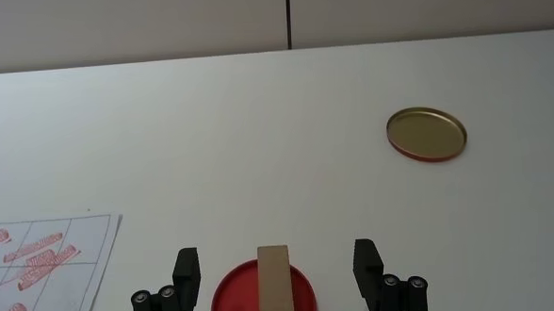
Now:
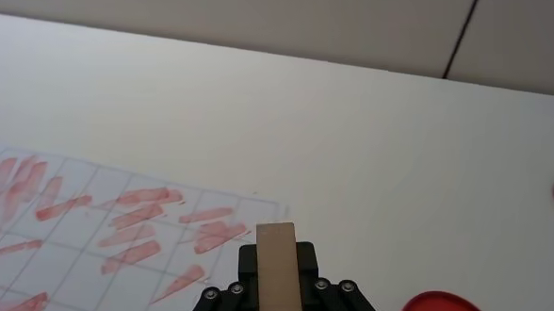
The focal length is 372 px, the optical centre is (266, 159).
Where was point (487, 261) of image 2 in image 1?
[321, 219]
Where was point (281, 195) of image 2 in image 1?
[114, 206]
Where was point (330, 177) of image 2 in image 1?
[166, 175]
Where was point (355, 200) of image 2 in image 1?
[191, 191]
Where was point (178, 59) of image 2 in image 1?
[13, 91]
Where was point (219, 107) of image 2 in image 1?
[54, 131]
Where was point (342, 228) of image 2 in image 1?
[176, 224]
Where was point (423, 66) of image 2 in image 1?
[262, 43]
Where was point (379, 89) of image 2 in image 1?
[220, 75]
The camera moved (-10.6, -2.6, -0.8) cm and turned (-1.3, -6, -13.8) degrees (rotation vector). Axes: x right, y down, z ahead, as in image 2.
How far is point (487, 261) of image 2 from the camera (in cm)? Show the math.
Match in image 1: (321, 219)
Lens distortion: small
Without the rotation = (321, 219) rotated by (1.3, 6, 13.8) degrees = (346, 228)
Shift in x = 346 - 487 = -141 px
Pixels from centre = 346 - 266 = 80 px
Depth = (focal length · move right - pixels from centre · move ahead) / shift = (372 · (-10.6) - 80 · (-0.8)) / (-141) = (-3943.2 - (-64)) / (-141) = -3879.2 / (-141) = 27.5 cm
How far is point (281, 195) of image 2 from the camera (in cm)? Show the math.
Match in image 1: (114, 206)
Lens distortion: small
Without the rotation = (114, 206) rotated by (1.3, 6, 13.8) degrees = (152, 164)
Shift in x = 152 - 281 = -129 px
Pixels from centre = 152 - 266 = -114 px
Depth = (focal length · move right - pixels from centre · move ahead) / shift = (372 · (-10.6) - (-114) · (-0.8)) / (-129) = (-3943.2 - 91.2) / (-129) = -4034.4 / (-129) = 31.3 cm
